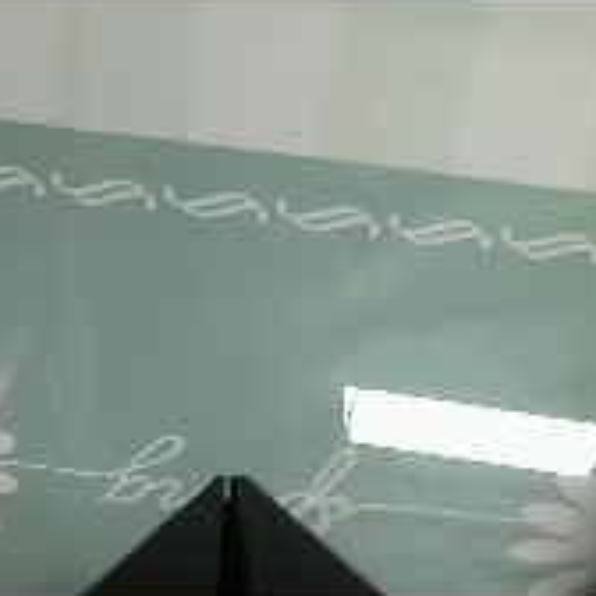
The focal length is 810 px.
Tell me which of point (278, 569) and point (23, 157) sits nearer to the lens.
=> point (278, 569)
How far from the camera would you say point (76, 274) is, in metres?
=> 0.281 m
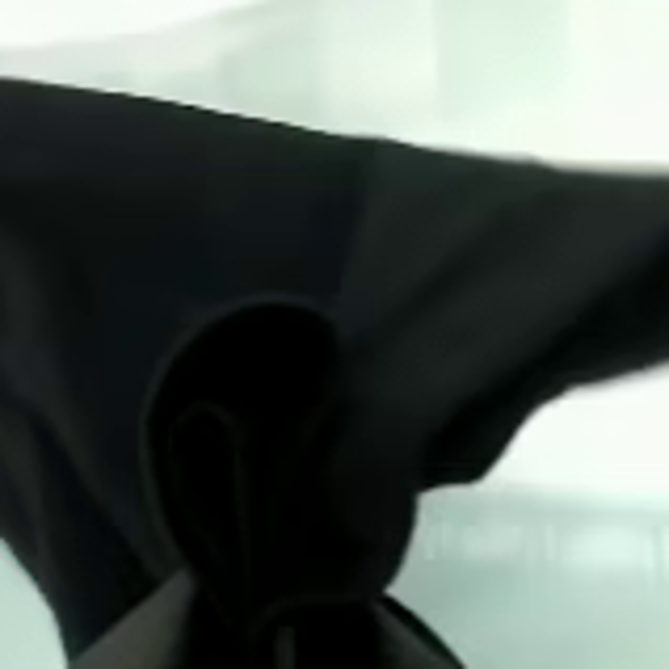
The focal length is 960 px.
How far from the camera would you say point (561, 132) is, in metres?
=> 0.298 m
